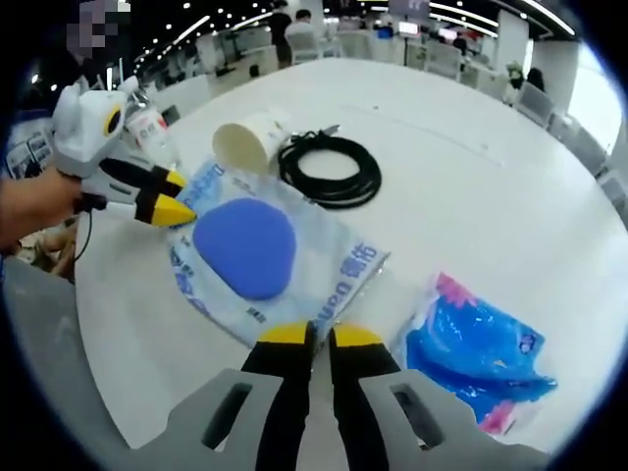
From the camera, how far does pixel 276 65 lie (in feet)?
10.265

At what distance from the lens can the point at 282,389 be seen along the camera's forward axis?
0.055 m

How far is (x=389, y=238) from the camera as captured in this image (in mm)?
162

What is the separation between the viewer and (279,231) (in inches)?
6.35

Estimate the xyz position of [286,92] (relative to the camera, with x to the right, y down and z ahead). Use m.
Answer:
(-0.076, -0.329, 0.412)

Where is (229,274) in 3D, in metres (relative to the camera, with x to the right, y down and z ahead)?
(-0.068, 0.033, 0.146)

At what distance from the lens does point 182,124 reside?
0.417m

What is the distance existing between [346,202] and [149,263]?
0.712 ft

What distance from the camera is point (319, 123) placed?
289 millimetres

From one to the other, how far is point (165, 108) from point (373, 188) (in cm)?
201.2

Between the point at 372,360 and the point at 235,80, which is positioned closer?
the point at 372,360

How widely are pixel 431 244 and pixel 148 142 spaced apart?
1.201 ft

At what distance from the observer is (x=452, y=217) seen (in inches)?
6.60

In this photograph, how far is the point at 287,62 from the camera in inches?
100.18

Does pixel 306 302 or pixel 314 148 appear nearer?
pixel 306 302

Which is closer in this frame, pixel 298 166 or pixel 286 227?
pixel 286 227

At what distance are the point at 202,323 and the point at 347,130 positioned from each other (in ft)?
0.941
